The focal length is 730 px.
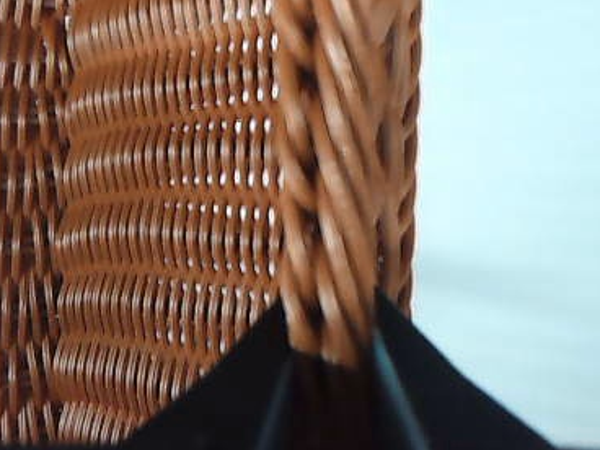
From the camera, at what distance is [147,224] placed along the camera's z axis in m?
0.23

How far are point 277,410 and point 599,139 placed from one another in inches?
9.87

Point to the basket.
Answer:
[158,185]

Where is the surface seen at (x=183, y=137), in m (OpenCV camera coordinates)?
(-0.035, -0.027, 0.223)

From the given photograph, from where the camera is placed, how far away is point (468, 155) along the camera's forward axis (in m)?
0.34

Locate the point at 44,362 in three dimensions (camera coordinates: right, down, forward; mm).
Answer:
(-87, 47, 261)

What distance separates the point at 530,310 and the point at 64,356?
0.18 metres

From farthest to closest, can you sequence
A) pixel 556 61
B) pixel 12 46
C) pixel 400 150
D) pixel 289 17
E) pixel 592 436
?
1. pixel 556 61
2. pixel 592 436
3. pixel 12 46
4. pixel 400 150
5. pixel 289 17

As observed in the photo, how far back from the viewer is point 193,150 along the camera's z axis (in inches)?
8.67

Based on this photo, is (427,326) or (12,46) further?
(427,326)

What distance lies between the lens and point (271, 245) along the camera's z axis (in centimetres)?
19.8

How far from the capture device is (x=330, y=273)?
0.11 m

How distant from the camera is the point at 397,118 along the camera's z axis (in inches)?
5.05

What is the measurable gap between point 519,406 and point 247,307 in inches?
5.73

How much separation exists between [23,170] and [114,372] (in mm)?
78

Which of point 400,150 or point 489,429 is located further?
point 400,150

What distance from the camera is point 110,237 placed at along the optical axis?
244mm

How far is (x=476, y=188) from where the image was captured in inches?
13.01
